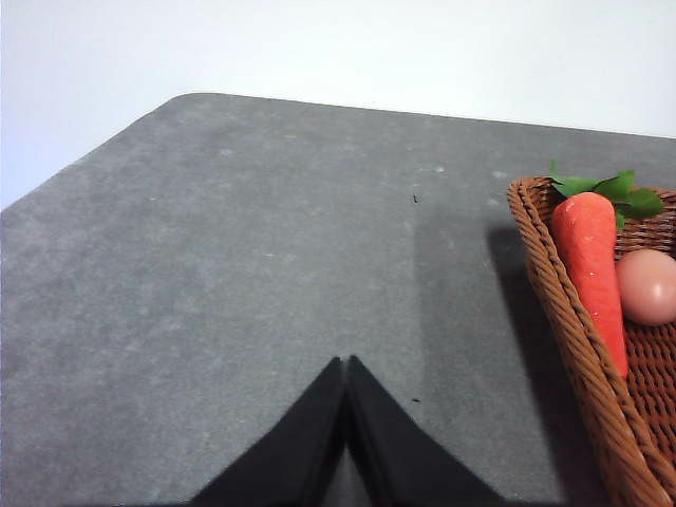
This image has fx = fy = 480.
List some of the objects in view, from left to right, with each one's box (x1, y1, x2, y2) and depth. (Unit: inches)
1. brown wicker basket: [508, 177, 676, 506], 7.3 in
2. red toy carrot: [550, 162, 663, 377], 12.7 in
3. pink egg: [616, 249, 676, 325], 11.8 in

